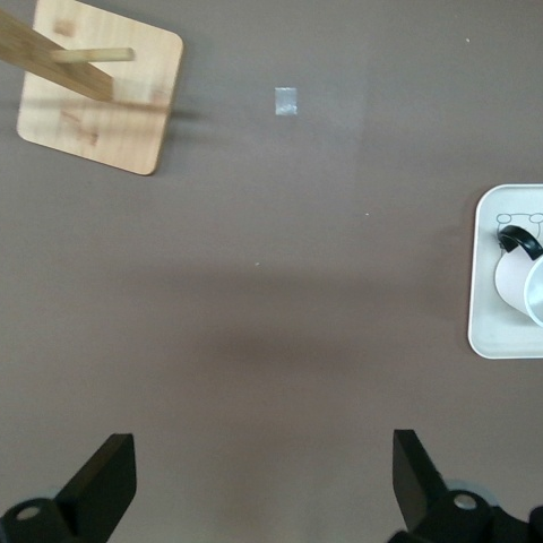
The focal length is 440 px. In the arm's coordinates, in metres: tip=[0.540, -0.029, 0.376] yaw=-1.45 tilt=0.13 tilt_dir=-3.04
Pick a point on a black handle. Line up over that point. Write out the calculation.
Black handle: pixel (513, 236)
Spot straight below the gripper: (286, 258)
Gap right in the image: about 0.249 m
Gap up in the image: about 0.028 m
Image right, in the arm's axes = (cos(yaw), sin(yaw)) = (cos(-1.45), sin(-1.45)) = (0.121, -0.993)
Image up, in the arm's axes = (-sin(yaw), cos(yaw)) = (0.993, 0.121)
Move = gap right * image right + gap up * image up = 0.249 * (0.121, -0.993) + 0.028 * (0.993, 0.121) = (0.058, -0.244) m
New position = tip + move = (0.540, -0.029) + (0.058, -0.244) = (0.598, -0.273) m
Length of the move = sqrt(0.058^2 + (-0.244)^2) = 0.251 m
Lined up before the move (within 0.02 m)? 0.251 >= 0.02, so no
